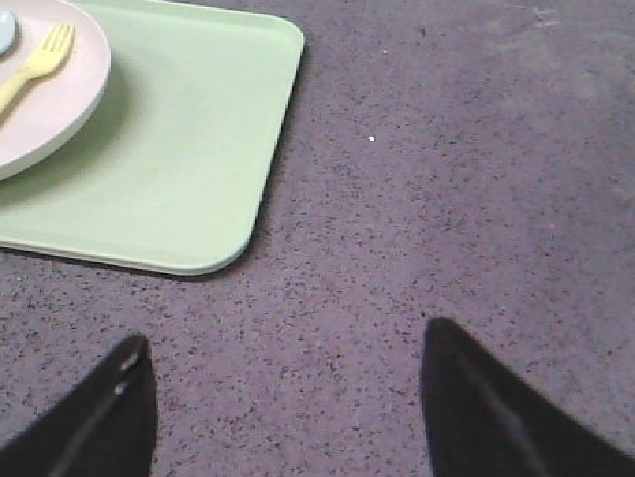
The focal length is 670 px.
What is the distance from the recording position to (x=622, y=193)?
1.436 ft

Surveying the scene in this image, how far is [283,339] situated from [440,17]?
355 millimetres

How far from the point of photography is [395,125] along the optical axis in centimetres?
46.9

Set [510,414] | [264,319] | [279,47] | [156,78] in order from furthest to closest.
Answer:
[279,47] > [156,78] > [264,319] > [510,414]

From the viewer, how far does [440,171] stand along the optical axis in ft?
1.440

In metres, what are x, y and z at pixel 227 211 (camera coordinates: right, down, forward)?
(-0.054, -0.016, 0.397)

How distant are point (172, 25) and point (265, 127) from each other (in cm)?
15.0

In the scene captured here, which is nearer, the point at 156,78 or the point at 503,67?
the point at 156,78

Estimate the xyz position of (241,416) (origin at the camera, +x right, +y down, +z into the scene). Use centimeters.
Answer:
(-3.5, 8.1, 31.5)

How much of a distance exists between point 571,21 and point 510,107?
0.496 ft

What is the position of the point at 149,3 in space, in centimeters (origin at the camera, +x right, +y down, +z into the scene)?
(-13.8, -19.3, 53.7)

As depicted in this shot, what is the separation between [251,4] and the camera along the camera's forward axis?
0.568 meters

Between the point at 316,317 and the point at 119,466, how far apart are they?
0.266 meters

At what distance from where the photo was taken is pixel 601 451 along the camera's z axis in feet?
0.254

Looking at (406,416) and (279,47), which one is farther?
(279,47)

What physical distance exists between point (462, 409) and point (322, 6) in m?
0.529

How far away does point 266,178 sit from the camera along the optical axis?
406 mm

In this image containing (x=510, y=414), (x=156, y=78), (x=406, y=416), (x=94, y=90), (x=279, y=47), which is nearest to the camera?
(x=510, y=414)

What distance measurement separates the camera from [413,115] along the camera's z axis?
0.477m

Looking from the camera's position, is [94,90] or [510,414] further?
[94,90]

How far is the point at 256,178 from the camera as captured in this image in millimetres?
415

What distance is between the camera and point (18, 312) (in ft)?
1.119

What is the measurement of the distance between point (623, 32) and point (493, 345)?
1.183 feet
